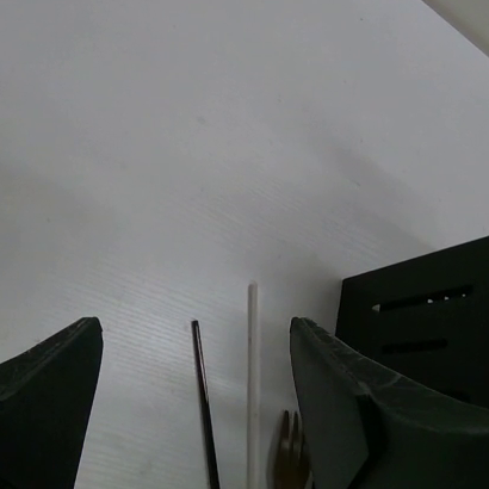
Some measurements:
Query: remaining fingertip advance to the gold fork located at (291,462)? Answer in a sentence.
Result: In the gripper's forward direction, the gap from the tips to the gold fork located at (291,462) measures 1.8 centimeters.
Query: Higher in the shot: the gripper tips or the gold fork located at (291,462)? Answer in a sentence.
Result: The gripper tips are higher in the shot.
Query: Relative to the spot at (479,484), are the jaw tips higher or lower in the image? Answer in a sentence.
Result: In the image, the jaw tips appear higher than the spot at (479,484).
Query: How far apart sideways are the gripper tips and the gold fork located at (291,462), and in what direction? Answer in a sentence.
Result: I need to move sideways to line up with the gold fork located at (291,462), and the move is 6.0 centimeters to the right.
